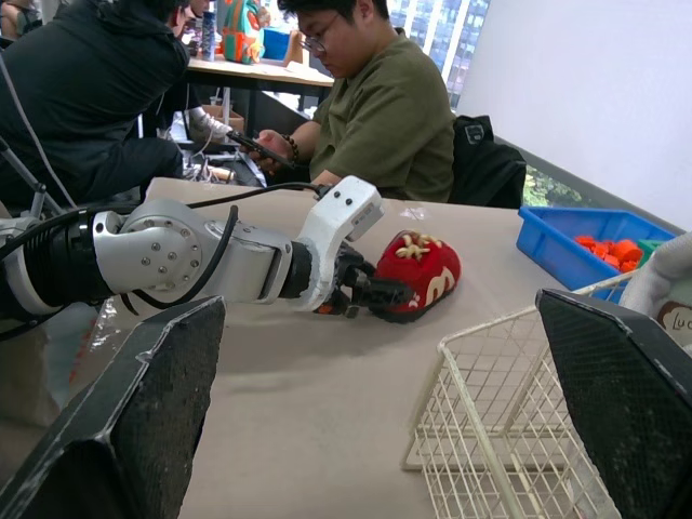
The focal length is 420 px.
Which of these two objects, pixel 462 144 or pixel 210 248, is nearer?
pixel 210 248

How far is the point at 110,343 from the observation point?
12.28 inches

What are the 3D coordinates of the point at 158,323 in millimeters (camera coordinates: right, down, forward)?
(-34, 11, 77)

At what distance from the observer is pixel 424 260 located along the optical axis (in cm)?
42.2

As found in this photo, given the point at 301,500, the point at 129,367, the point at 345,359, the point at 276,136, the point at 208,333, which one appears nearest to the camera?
the point at 129,367

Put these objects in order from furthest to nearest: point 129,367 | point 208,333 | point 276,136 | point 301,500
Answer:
point 276,136 → point 301,500 → point 208,333 → point 129,367

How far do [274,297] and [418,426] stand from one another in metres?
0.141

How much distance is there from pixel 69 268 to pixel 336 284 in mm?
191

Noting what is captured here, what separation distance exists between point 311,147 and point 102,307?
721mm

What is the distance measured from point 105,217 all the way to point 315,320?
0.654 ft

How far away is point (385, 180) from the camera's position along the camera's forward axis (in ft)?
2.895

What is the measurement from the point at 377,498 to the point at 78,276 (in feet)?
0.762

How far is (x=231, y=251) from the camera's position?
0.956ft

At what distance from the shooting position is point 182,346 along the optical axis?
0.255 ft

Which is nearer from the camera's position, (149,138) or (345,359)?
(345,359)

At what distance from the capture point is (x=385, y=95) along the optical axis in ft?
2.772

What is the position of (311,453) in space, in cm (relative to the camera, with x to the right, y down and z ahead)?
(-2.1, 12.4, 27.8)

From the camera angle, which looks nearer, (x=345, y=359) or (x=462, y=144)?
(x=345, y=359)

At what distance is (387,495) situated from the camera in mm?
261

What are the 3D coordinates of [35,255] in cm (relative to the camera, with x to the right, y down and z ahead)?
(-18.9, -0.5, 26.0)

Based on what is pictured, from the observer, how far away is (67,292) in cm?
27.3

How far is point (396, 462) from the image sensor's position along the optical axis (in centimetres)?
28.2

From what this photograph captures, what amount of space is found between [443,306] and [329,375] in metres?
0.176
